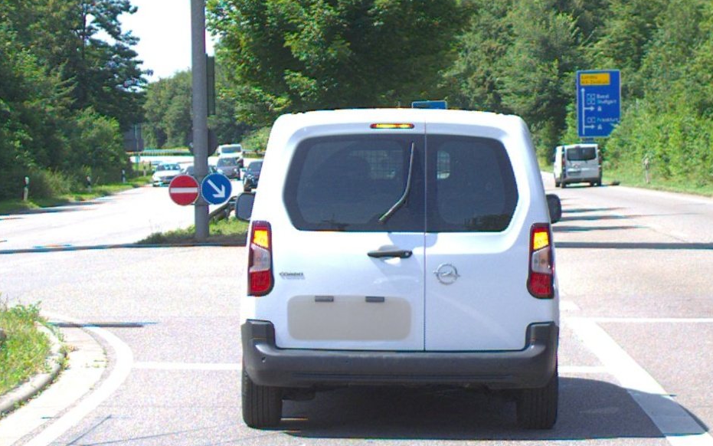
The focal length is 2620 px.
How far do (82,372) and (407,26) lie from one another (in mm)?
37919

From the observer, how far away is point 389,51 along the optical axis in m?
56.9

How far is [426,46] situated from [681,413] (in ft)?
136

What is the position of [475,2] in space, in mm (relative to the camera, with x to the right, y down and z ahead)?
(2619, -4813, 57813)

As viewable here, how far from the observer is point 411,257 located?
46.5 feet

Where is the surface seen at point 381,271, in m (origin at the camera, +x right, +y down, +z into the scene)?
(0.13, 0.26, 14.30)

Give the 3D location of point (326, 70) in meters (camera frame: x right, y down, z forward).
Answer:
(-0.64, -3.24, 56.34)

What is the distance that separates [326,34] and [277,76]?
2.11 metres

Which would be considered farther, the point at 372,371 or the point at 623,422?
the point at 623,422

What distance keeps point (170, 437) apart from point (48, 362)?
381 cm

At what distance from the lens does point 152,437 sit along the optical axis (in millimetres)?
14367

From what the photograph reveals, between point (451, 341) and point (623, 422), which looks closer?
point (451, 341)

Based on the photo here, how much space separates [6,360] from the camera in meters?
17.7

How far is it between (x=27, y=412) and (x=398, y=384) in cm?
256

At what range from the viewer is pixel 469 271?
46.7 feet

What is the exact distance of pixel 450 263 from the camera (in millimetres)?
14285

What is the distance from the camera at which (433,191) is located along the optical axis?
14.4 metres

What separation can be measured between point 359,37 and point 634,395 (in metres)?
39.4

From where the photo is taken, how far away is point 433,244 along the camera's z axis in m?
14.3

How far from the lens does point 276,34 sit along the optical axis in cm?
5658
